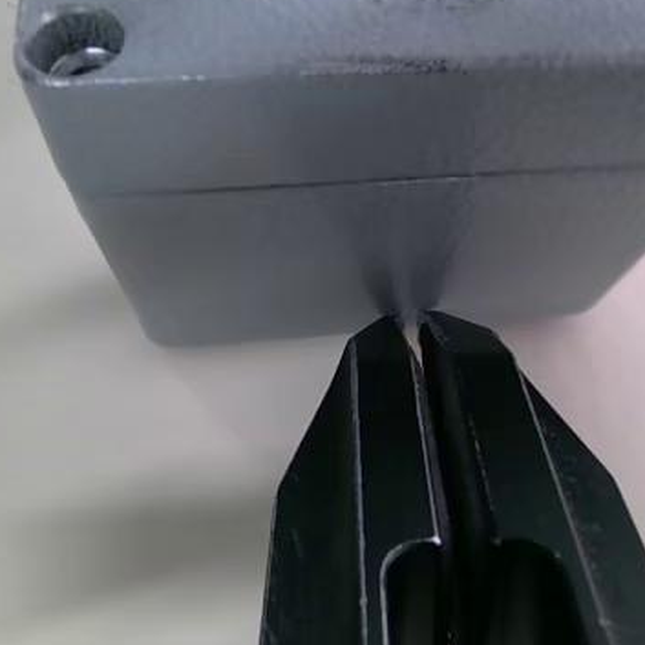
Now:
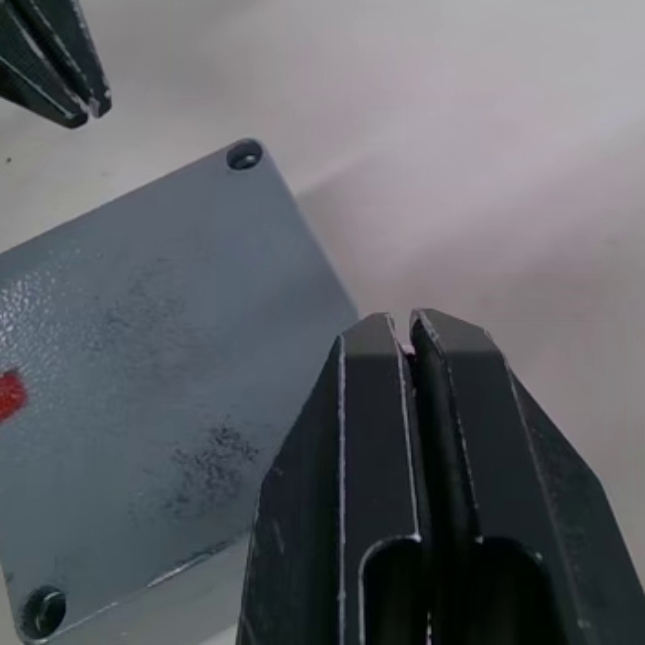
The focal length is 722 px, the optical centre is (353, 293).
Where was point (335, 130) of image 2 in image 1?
out of view
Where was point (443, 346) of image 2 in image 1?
on the gripper
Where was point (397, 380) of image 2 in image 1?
on the gripper
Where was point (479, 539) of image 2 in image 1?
on the gripper
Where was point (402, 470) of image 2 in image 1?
on the gripper
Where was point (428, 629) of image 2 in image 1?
on the gripper
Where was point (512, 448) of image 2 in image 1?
on the gripper
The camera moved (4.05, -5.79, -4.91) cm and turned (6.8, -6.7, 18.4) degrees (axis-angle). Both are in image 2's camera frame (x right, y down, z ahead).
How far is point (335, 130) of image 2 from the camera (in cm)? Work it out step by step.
Same point in image 1: out of view, so can't triangulate
Depth by eye ≈ 22.3 cm
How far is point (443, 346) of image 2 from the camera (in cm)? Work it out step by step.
Same point in image 1: it moves with the camera, so can't triangulate
Depth by eye ≈ 8.1 cm
